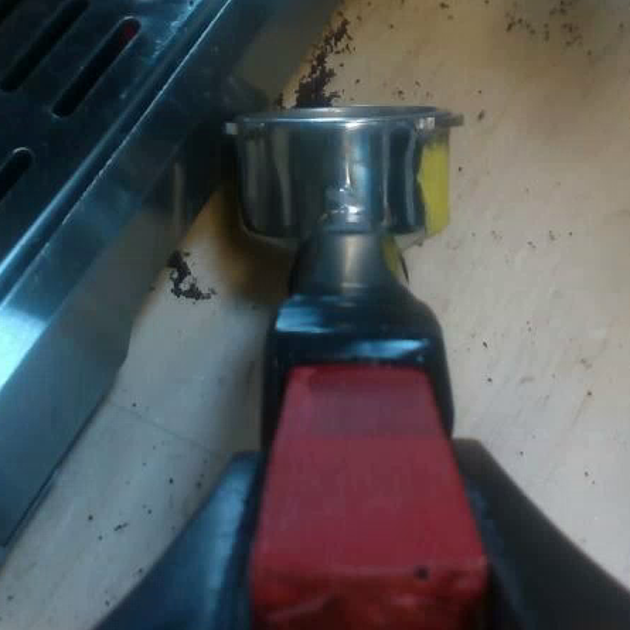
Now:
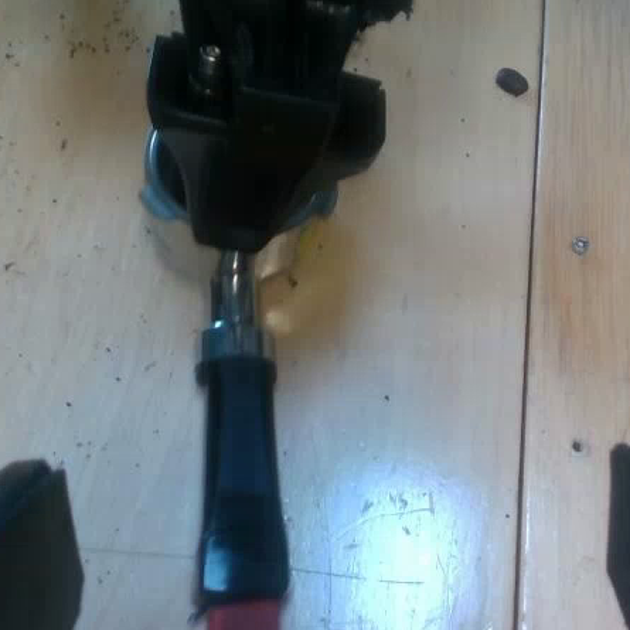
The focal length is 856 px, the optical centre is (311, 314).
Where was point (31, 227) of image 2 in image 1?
hidden
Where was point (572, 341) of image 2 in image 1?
out of view
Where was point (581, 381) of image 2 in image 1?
out of view
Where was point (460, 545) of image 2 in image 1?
out of view
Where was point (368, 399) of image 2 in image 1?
out of view
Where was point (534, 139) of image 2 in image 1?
out of view
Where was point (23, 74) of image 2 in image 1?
[454, 28]
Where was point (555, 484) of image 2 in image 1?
out of view
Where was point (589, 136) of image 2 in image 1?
out of view
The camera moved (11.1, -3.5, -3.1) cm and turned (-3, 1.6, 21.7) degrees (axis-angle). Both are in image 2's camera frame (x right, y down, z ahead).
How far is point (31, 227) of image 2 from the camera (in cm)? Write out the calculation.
Same point in image 1: hidden, so can't triangulate
Estimated depth ≈ 31.2 cm
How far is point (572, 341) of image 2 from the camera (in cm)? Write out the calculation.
Same point in image 1: out of view, so can't triangulate
Estimated depth ≈ 28.6 cm
